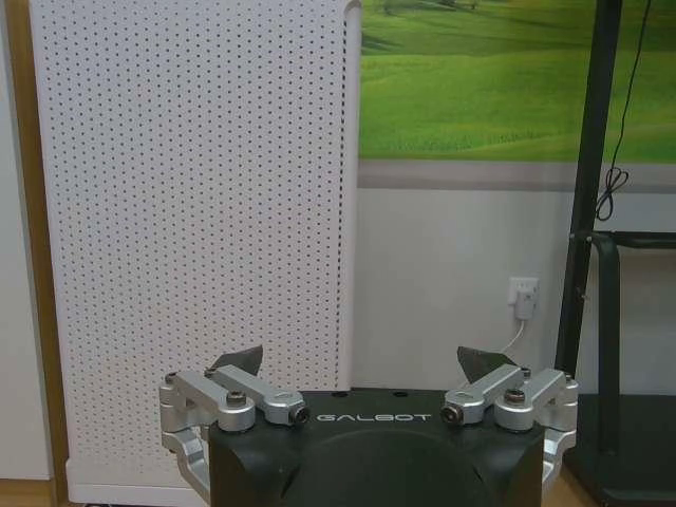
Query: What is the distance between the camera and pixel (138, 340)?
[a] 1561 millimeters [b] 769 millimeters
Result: b
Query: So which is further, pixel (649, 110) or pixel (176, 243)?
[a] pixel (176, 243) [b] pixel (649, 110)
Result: b
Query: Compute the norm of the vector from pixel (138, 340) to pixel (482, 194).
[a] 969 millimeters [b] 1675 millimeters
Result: a
